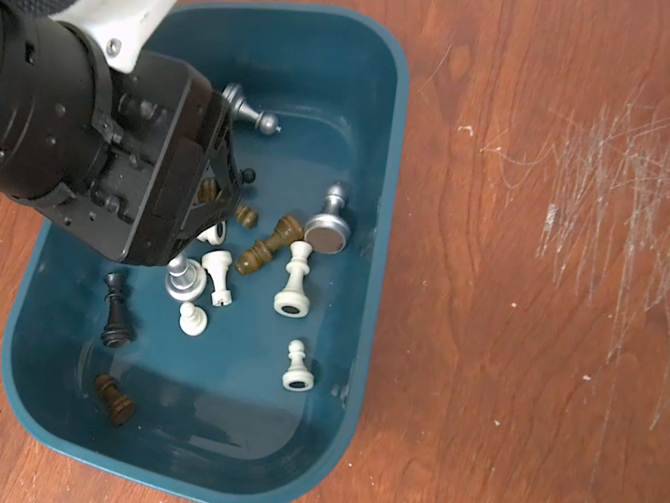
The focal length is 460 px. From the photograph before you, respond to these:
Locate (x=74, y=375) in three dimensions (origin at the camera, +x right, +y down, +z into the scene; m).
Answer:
(-0.144, 0.065, 0.229)

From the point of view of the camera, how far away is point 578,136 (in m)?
0.327

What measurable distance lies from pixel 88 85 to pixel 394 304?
19.2cm

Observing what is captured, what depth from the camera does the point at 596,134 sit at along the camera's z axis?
0.329 metres

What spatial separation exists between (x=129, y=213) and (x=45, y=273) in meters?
0.098

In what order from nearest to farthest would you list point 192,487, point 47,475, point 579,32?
point 192,487 → point 47,475 → point 579,32

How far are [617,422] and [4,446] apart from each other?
316 mm

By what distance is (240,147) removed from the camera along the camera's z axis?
1.008 feet

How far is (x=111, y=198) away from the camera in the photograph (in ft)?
0.485

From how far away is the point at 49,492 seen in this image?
214mm

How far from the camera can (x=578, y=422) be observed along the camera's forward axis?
0.260 m

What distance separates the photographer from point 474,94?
13.29 inches

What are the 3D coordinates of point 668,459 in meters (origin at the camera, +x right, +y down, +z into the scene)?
(0.141, 0.089, 0.257)

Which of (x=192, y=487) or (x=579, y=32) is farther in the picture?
(x=579, y=32)

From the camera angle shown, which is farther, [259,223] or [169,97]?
[259,223]

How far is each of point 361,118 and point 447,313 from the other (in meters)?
0.118

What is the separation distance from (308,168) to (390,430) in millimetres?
151

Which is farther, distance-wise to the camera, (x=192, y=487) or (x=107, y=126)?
(x=192, y=487)

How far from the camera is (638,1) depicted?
373 mm

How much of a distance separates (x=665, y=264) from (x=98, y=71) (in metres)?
0.288

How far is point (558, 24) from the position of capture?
36.3 cm

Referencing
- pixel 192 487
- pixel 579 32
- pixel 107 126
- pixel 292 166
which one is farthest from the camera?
pixel 579 32

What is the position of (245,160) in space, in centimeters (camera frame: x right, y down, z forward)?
(-5.9, -5.5, 30.4)
